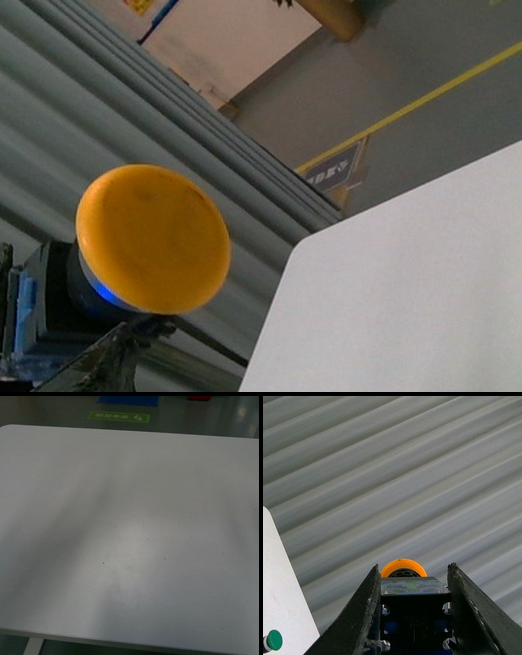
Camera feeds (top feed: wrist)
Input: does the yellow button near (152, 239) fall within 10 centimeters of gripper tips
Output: yes
